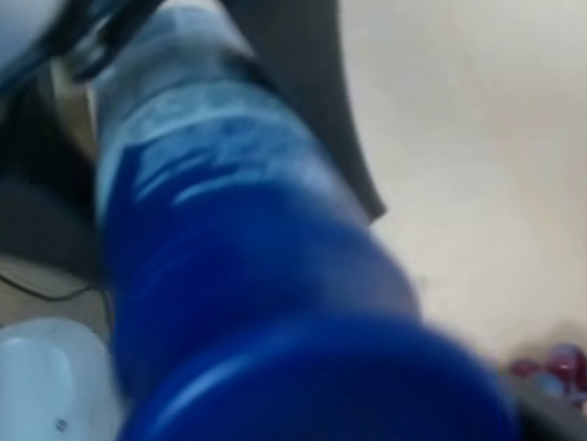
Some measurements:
the spot at pixel (465,9) distance from viewpoint = 19 inches.
the spot at pixel (270,109) camera depth = 7 inches.
depth reading for the spot at pixel (4,153) = 6 inches.
